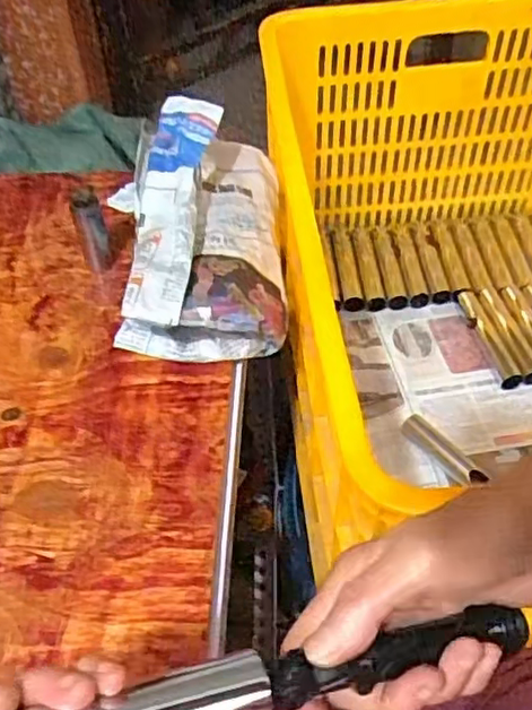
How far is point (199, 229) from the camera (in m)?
0.538
